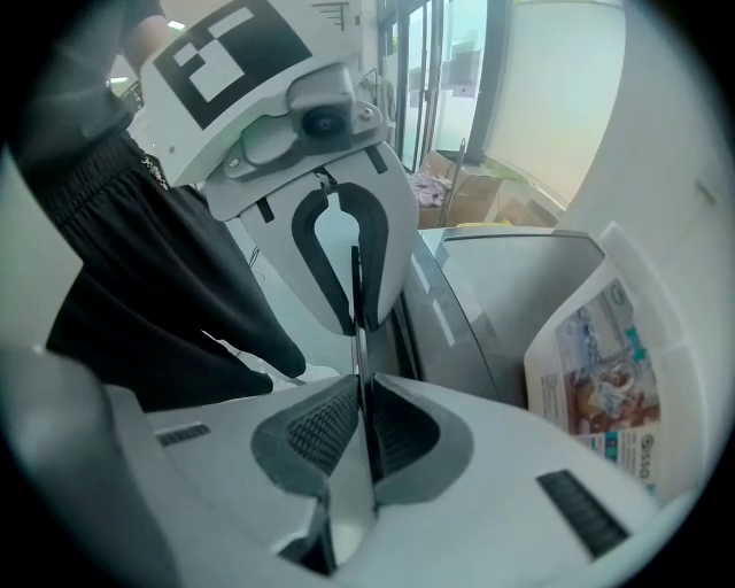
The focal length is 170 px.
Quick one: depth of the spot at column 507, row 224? Around 707 mm.
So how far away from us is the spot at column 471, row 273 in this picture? Around 141 mm.
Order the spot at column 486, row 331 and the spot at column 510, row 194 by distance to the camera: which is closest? The spot at column 486, row 331.
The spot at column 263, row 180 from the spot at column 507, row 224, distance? Around 1026 mm.
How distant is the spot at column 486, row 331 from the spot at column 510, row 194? Around 1546 mm.
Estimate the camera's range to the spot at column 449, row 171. Around 831 mm.
